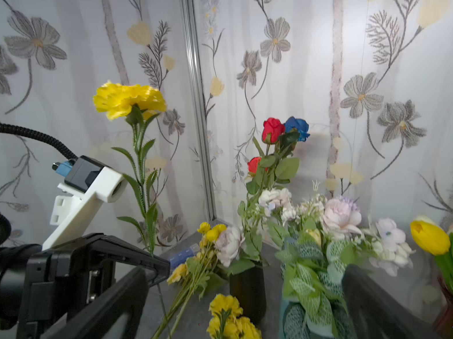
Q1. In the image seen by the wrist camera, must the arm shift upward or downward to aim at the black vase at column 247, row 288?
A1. down

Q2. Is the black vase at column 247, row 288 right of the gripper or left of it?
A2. right

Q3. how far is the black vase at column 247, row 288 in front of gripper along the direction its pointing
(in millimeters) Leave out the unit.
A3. 227

